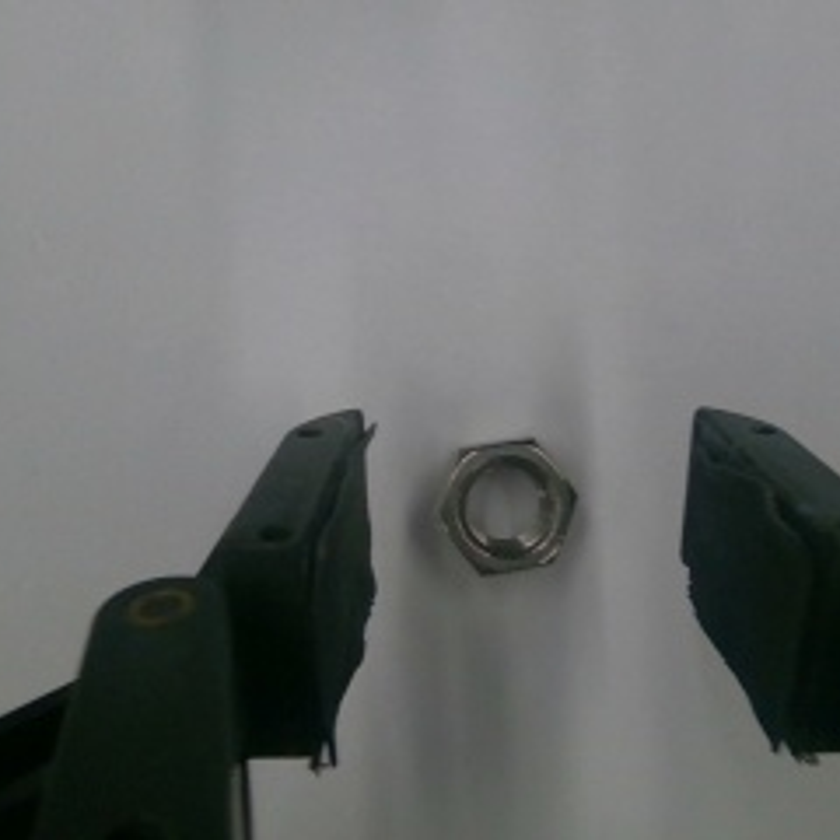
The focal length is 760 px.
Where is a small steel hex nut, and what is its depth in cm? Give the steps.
Location: (495, 551)
Edge pixels: (438, 518), (577, 495)
Size in the image = √((577 - 438)² + (518 - 495)²) = 141 px
True size ≈ 2.2 cm
Distance from the camera = focal length × true size / size in the image = 760 × 2.2 / 141 = 11.9 cm
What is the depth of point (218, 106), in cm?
12.9
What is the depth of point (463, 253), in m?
0.130
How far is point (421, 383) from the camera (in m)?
0.130
